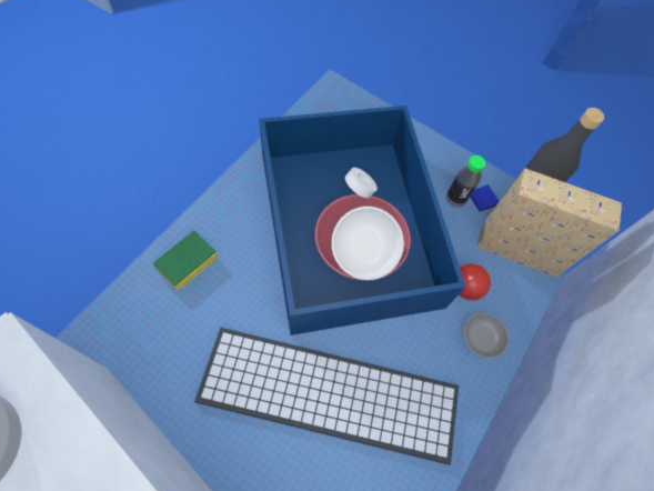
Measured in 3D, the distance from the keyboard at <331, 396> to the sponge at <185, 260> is 35.7cm.
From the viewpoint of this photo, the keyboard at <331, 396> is 81.1cm away.
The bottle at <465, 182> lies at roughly 92.5cm from the camera.
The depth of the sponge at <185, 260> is 88.3cm.
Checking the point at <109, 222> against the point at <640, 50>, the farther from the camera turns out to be the point at <640, 50>.
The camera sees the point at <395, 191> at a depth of 101.0cm.
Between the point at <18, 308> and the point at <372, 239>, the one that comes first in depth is the point at <372, 239>.
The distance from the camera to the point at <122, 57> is 199.3cm.
